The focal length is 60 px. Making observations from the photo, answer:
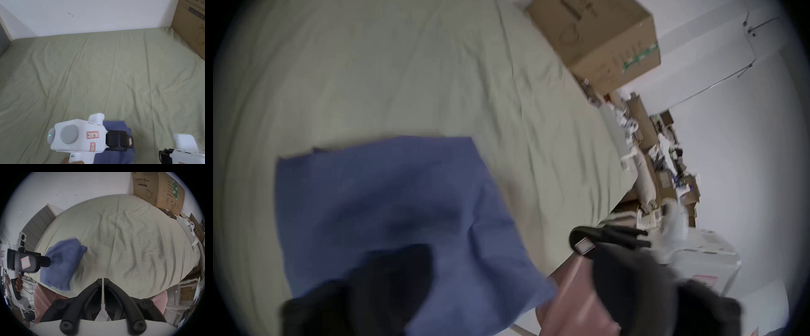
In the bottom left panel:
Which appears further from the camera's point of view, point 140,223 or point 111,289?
point 140,223

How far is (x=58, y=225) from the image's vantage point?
1.500ft

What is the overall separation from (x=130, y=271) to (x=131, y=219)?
0.257 meters

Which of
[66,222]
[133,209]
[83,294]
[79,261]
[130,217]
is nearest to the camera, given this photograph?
[83,294]

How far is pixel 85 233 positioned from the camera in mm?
267

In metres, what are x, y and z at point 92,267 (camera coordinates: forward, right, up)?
(0.186, -0.033, -0.041)

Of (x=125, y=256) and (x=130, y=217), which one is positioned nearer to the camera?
(x=125, y=256)

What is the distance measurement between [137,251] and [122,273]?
0.284 feet

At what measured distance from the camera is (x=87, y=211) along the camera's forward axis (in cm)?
40.5

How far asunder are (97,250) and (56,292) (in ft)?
0.800

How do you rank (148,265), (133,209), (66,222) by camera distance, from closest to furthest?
(148,265) → (133,209) → (66,222)

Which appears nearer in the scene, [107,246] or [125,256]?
[125,256]

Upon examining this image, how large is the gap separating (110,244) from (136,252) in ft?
0.304

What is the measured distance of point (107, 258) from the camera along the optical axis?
0.614 feet

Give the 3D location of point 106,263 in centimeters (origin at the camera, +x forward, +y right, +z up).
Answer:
(18.1, 1.3, -2.8)

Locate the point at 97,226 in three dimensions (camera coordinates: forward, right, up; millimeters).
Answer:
(271, -24, 131)

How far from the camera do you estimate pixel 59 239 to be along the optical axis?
12.59 inches

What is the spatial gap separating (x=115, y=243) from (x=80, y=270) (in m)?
0.153

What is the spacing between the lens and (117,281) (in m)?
0.151

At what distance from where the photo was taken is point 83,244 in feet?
0.782

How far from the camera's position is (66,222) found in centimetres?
41.1

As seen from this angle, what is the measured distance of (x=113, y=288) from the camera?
0.071m

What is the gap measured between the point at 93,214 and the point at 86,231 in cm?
16.6
